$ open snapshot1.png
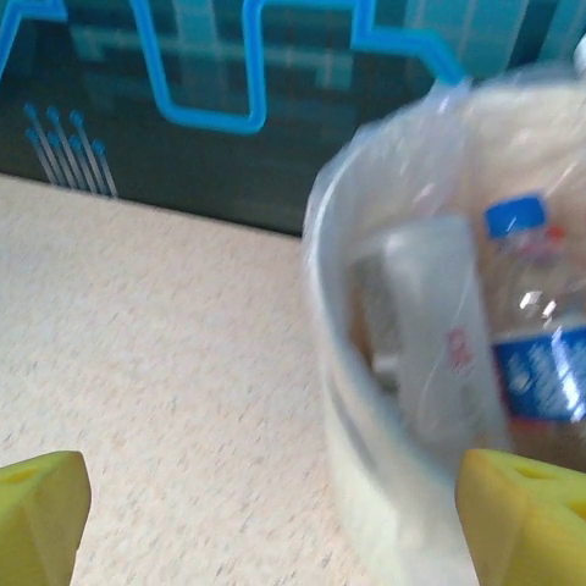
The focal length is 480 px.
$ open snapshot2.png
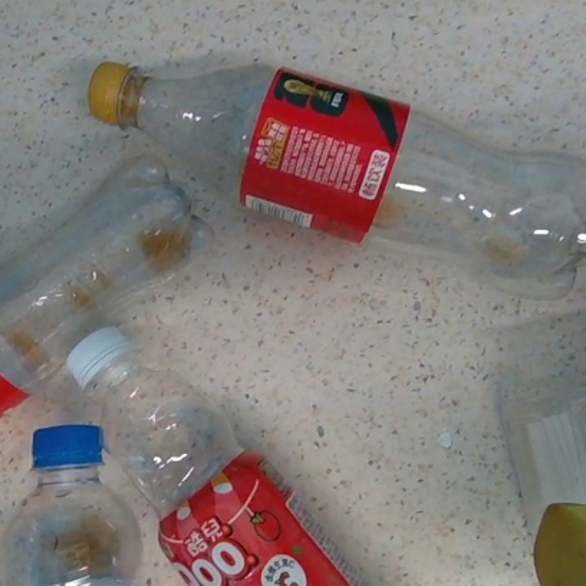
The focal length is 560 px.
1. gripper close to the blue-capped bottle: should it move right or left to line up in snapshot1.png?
Right
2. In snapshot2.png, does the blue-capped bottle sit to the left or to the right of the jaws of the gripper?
Left
